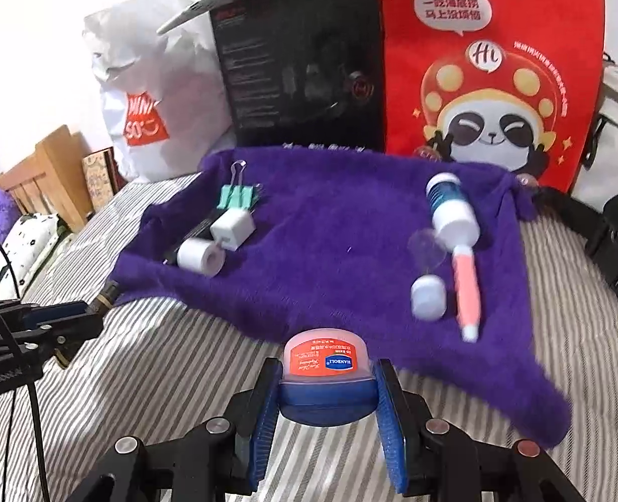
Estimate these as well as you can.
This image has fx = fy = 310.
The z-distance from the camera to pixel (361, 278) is 234 mm.
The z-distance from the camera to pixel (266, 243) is 282 mm.
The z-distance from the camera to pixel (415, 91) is 277 mm.
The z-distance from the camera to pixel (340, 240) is 268 mm.
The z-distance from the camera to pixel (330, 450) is 147 mm.
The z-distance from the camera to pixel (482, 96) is 246 mm.
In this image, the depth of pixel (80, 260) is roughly 341 mm.
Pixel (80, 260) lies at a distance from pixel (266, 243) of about 283 mm.
